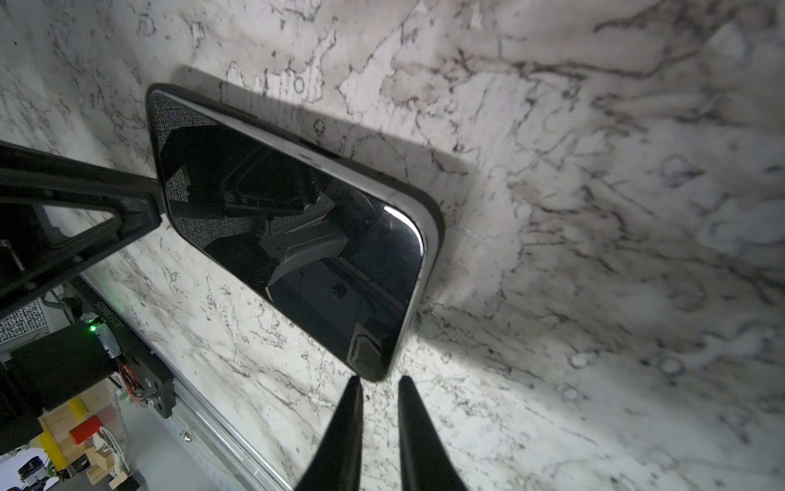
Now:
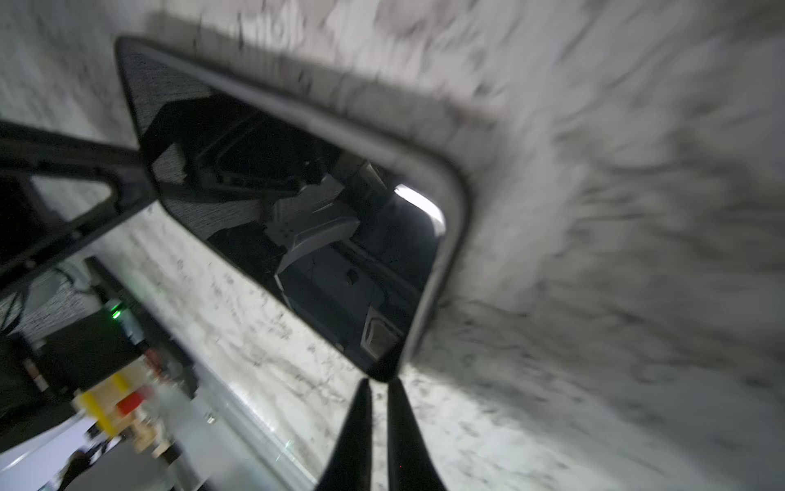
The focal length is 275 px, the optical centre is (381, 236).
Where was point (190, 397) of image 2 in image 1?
[166, 414]
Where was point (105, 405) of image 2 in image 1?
[56, 432]
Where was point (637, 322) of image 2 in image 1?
[568, 321]
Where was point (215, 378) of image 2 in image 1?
[194, 393]
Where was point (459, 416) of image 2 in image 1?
[438, 410]
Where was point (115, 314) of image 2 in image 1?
[92, 328]
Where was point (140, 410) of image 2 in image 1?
[97, 437]
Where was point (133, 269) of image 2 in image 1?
[116, 281]
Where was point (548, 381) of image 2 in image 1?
[508, 372]
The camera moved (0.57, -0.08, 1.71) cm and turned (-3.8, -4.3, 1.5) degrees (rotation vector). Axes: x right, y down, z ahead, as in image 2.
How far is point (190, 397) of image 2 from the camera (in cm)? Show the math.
Match in image 1: (166, 414)
Lens distortion: small, but non-square pixels can throw off triangulation
Depth by eye ≈ 29.9 cm
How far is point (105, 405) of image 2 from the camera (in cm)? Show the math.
Match in image 1: (56, 432)
Lens distortion: small, but non-square pixels can throw off triangulation
Depth by eye ≈ 54.5 cm
